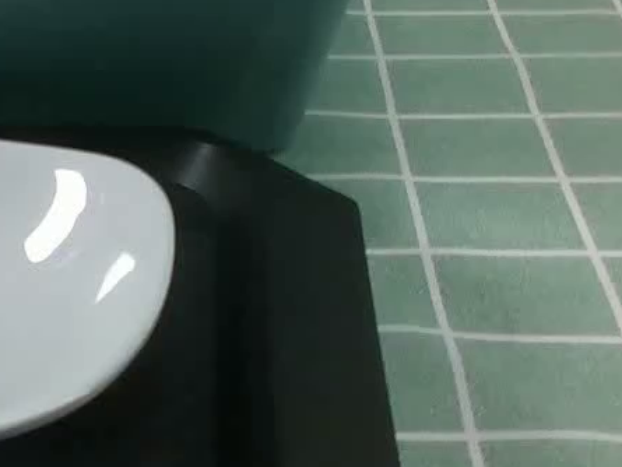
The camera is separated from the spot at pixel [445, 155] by 43cm.
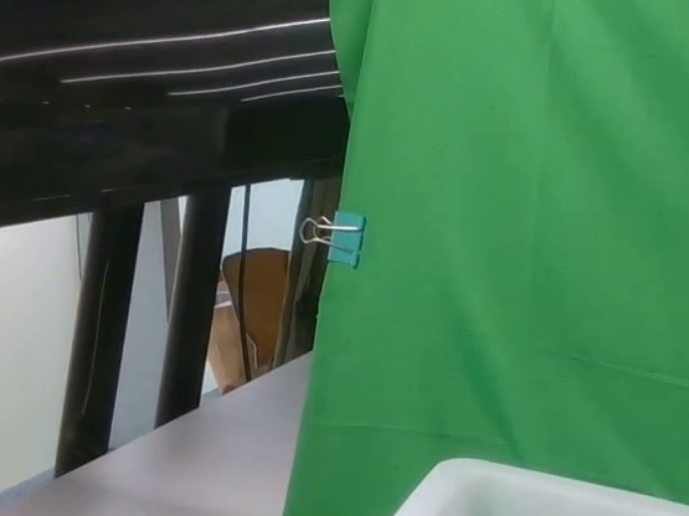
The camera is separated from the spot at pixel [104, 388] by 111cm.
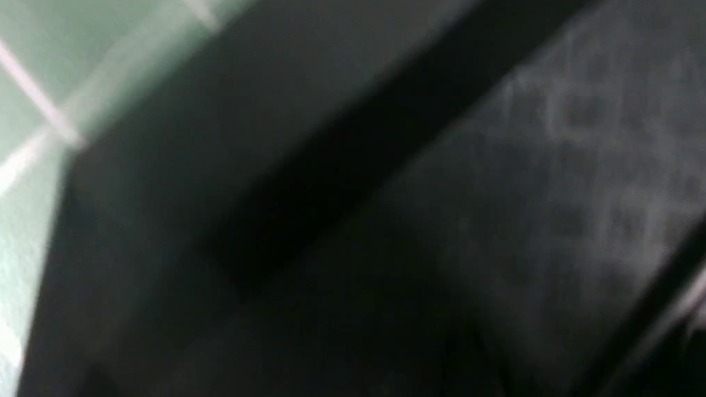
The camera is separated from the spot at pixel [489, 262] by 13cm.
